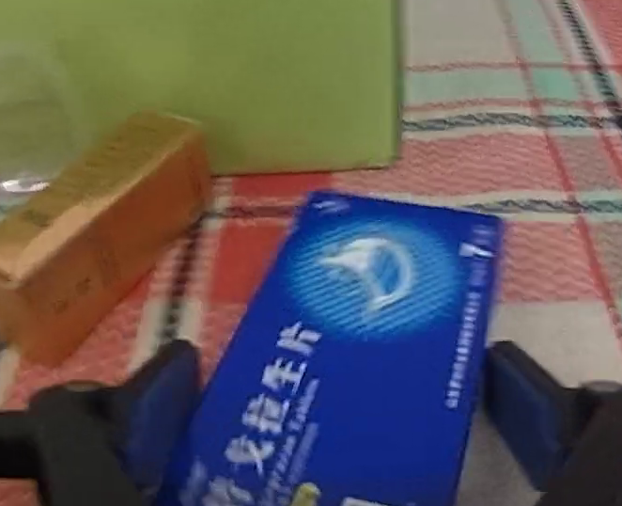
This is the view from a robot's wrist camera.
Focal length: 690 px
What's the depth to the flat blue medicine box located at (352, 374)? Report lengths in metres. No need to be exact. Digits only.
0.13
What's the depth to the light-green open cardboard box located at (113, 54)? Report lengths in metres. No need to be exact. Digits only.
0.20
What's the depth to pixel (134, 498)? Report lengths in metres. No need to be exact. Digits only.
0.07
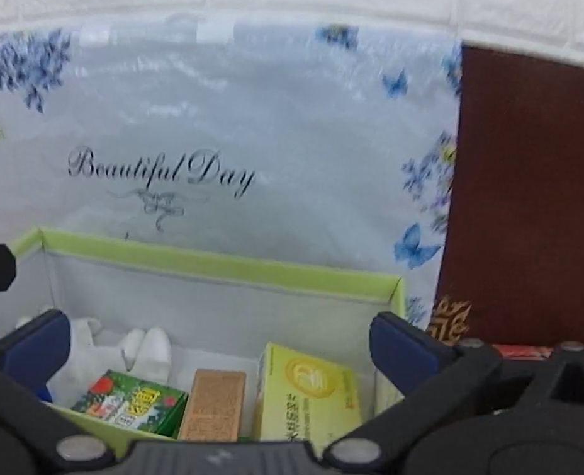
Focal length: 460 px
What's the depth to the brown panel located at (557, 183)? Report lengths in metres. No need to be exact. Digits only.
0.33
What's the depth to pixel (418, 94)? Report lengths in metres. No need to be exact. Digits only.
0.33
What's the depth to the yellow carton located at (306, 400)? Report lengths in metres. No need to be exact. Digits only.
0.27
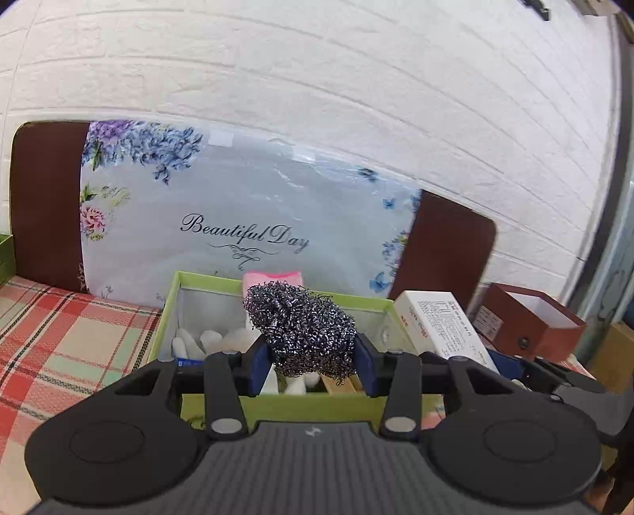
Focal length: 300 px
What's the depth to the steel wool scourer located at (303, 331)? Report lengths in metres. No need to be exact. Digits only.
0.13
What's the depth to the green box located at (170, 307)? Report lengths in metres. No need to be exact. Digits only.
0.26
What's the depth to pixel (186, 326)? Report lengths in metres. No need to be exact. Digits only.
0.33
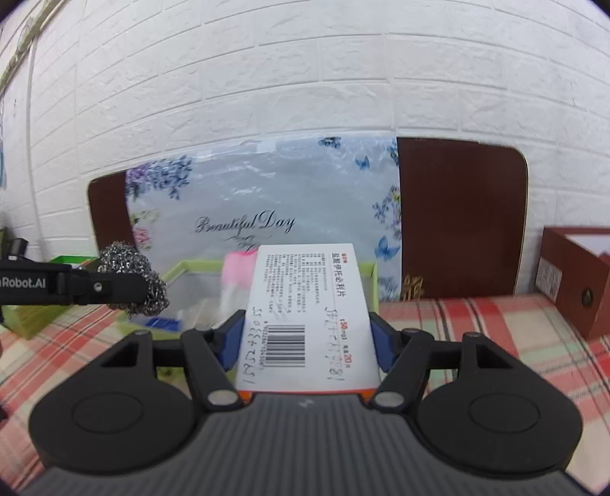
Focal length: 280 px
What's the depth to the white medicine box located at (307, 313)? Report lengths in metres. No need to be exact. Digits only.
0.13
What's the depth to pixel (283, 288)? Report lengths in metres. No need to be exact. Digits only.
0.14
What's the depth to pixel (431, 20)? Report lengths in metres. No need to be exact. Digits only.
0.29
